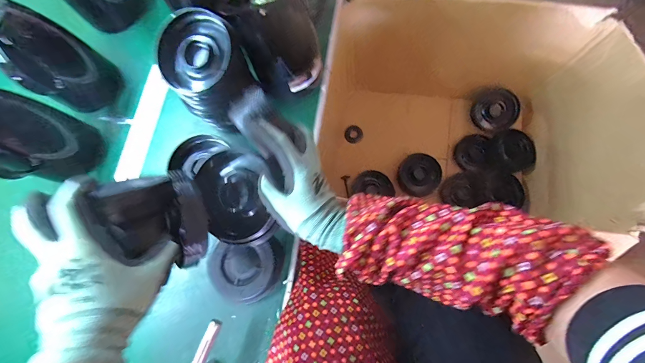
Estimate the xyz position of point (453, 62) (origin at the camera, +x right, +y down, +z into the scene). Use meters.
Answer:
(0.390, -0.352, 0.831)

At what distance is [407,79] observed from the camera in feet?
3.045

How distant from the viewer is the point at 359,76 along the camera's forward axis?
882 millimetres

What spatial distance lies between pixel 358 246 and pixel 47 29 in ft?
2.174

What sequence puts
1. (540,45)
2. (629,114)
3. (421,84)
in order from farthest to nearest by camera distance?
(421,84) → (540,45) → (629,114)

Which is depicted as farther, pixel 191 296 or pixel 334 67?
pixel 334 67

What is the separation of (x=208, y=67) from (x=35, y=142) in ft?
1.145

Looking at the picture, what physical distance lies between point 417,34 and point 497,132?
377 mm

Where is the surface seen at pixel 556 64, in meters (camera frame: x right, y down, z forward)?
(0.610, -0.304, 0.724)

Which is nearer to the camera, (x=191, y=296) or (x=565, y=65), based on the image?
(x=191, y=296)

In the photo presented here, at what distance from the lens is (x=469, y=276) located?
0.266m

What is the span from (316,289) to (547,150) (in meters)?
0.851

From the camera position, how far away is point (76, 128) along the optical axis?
0.560m

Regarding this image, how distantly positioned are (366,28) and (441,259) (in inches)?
27.24

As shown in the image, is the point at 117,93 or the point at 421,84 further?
the point at 421,84

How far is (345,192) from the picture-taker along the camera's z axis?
3.032 feet

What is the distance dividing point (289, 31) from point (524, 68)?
71.9 centimetres

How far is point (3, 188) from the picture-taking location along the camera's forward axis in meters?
0.822

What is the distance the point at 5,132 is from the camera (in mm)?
470

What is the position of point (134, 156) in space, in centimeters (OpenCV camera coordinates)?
(-37.3, -5.0, 57.1)

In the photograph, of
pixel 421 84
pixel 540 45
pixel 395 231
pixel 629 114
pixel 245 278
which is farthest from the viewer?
pixel 421 84

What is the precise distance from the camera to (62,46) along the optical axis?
0.533 m

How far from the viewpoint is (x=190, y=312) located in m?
0.493
